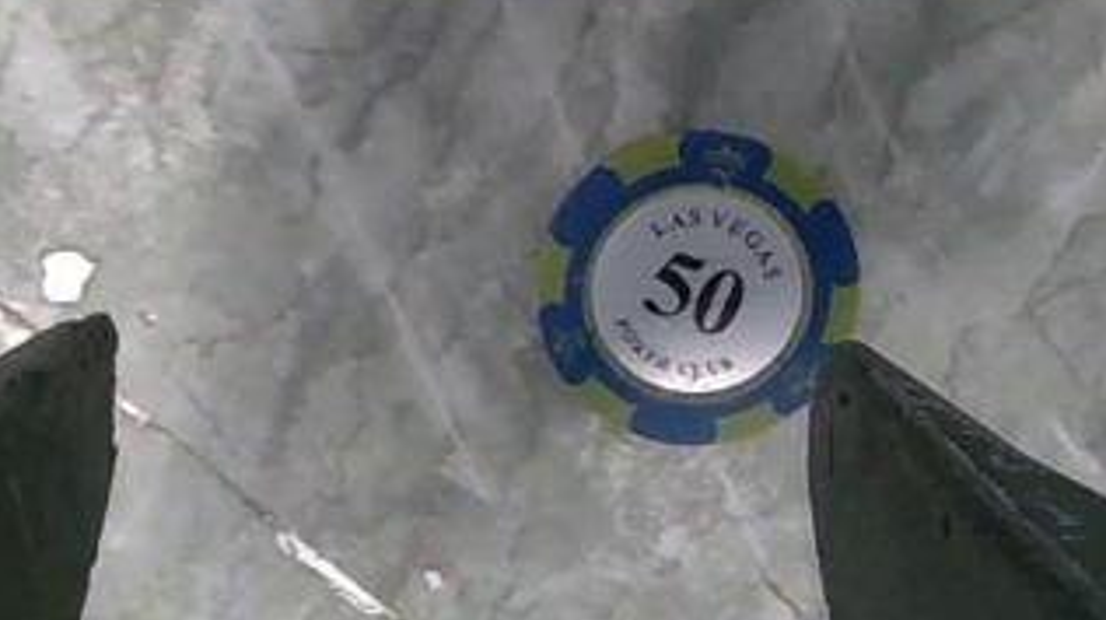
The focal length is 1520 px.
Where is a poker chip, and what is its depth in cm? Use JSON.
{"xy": [694, 271], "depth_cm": 18.7}
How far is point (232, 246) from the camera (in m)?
0.188
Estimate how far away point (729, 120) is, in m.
0.184
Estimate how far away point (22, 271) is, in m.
0.188
